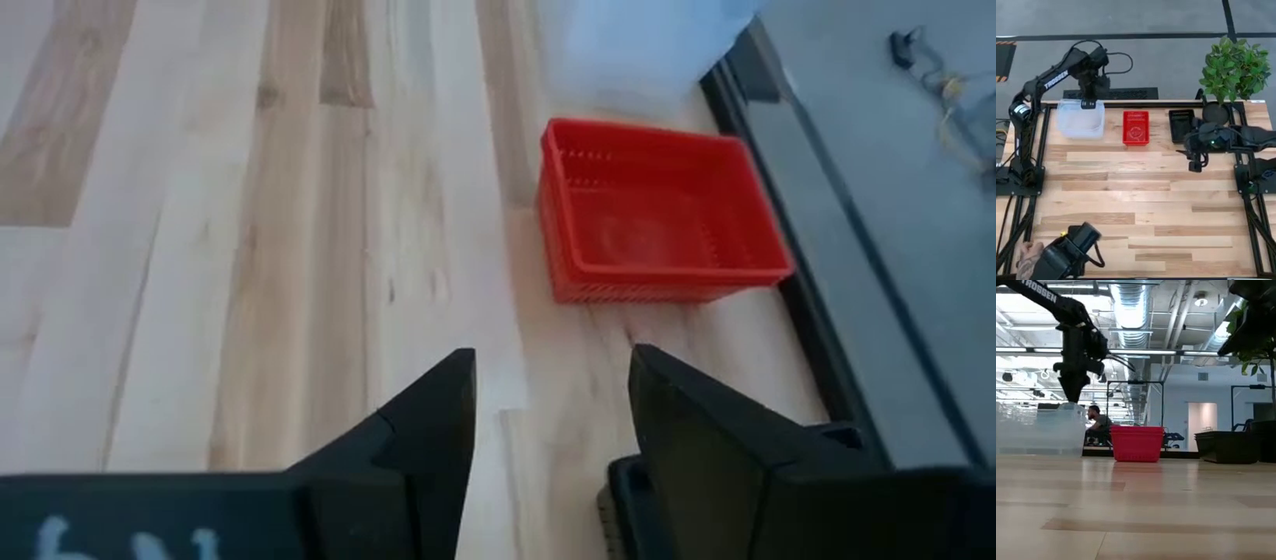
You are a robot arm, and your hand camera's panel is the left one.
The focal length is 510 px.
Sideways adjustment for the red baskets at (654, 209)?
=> For the fingers to line up with the red baskets at (654, 209), the hand should shift 11 cm right.
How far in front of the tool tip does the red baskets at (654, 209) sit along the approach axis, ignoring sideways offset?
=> The remaining forward travel before the fingers are even with the red baskets at (654, 209) is 30 cm.
